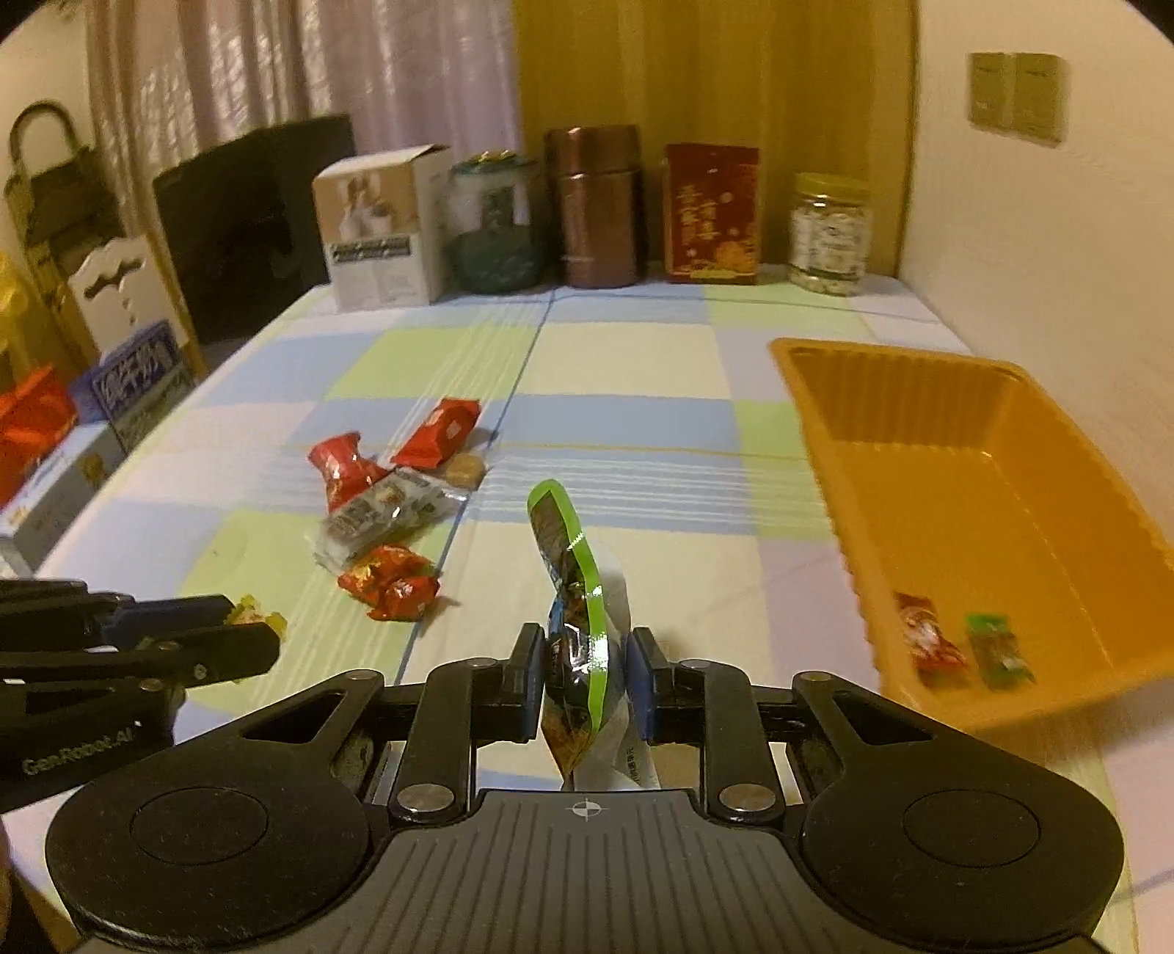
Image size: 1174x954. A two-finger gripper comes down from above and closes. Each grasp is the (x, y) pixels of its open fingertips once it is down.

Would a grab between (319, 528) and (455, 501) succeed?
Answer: Yes

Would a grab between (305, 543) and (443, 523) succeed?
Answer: Yes

